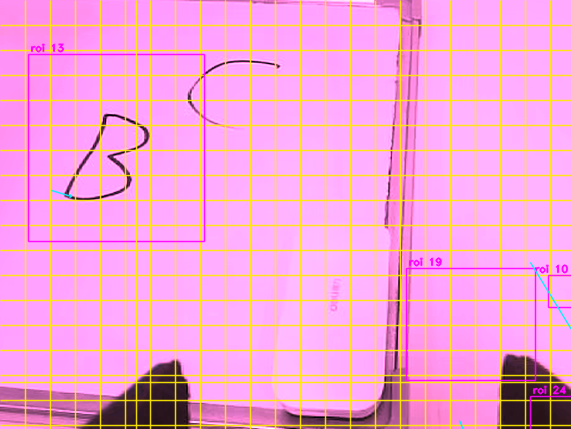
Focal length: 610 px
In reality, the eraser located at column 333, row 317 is 6cm wide.
